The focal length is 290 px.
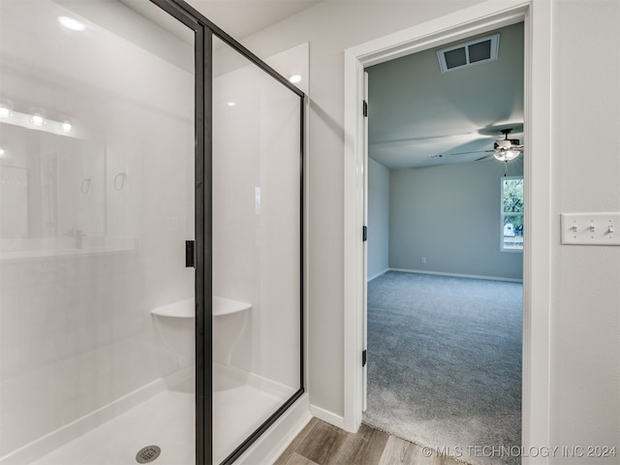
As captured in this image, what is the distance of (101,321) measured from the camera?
1433 millimetres

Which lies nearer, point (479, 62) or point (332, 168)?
point (332, 168)

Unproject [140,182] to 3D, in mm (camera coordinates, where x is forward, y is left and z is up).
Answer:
(1395, 816, 241)

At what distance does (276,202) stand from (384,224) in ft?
18.3

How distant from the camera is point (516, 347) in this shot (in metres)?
2.79

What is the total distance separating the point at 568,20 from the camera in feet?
3.81

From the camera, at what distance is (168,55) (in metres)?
1.35

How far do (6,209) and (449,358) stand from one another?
3.05 meters

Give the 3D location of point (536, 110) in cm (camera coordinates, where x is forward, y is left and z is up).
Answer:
(121, -95, 51)

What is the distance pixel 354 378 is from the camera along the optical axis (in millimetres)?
1660

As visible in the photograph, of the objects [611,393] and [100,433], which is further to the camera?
[100,433]

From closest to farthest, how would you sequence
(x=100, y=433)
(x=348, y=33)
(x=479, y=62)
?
(x=100, y=433) → (x=348, y=33) → (x=479, y=62)

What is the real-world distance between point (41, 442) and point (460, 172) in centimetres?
724

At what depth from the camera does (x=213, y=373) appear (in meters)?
1.28

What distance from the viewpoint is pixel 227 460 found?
1299mm

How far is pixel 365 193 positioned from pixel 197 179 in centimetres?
100

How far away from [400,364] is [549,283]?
5.07 ft

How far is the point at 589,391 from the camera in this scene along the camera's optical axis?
1.16 metres

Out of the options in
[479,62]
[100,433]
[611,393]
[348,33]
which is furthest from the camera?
[479,62]

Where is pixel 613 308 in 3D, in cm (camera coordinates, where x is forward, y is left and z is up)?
(112, -118, -30)

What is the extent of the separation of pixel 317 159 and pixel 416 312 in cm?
292

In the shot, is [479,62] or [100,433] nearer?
[100,433]

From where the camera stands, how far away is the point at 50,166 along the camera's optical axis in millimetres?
1240
